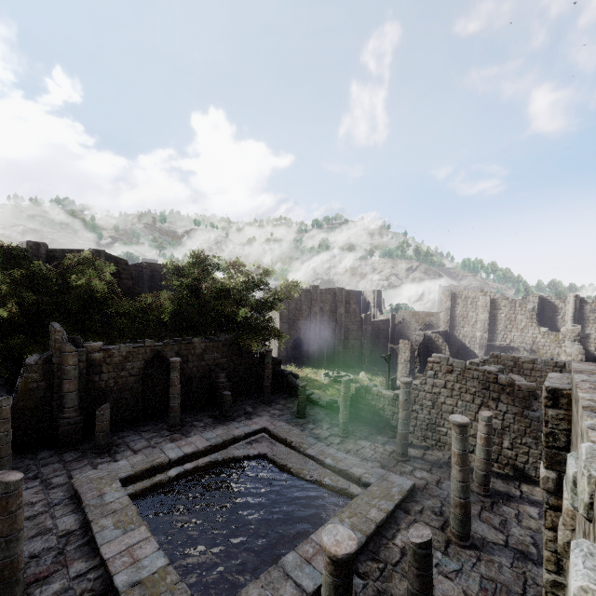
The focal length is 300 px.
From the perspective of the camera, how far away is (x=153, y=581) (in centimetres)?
770

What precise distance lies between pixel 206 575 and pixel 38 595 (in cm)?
407

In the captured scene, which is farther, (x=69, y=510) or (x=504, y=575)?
(x=69, y=510)

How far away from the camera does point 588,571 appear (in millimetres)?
1173

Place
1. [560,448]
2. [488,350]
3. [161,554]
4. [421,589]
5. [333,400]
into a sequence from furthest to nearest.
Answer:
[488,350] > [333,400] > [161,554] > [421,589] > [560,448]

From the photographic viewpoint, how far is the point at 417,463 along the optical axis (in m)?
14.4

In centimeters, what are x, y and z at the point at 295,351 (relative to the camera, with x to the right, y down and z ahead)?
(-41, 951, 5294)

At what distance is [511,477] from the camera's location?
536 inches

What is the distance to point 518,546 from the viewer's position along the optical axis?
9.79m

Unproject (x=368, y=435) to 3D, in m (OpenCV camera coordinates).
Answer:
(4.09, 7.99, 17.33)

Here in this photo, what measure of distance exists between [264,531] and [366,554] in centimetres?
346

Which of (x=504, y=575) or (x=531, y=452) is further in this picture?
(x=531, y=452)

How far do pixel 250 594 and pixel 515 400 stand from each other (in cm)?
1315

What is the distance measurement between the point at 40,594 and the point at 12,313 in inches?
553

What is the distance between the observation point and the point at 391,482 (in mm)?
12328

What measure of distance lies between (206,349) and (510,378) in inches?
704

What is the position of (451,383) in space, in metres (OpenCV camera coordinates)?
(8.06, 4.49, 15.69)

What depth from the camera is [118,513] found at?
997cm

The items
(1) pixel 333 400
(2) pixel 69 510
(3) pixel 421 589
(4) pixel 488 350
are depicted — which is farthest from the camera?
(4) pixel 488 350

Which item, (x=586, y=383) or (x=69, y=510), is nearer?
(x=586, y=383)

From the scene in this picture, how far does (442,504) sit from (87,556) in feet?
39.8

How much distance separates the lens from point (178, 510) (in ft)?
36.1

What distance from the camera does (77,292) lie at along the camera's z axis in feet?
58.9
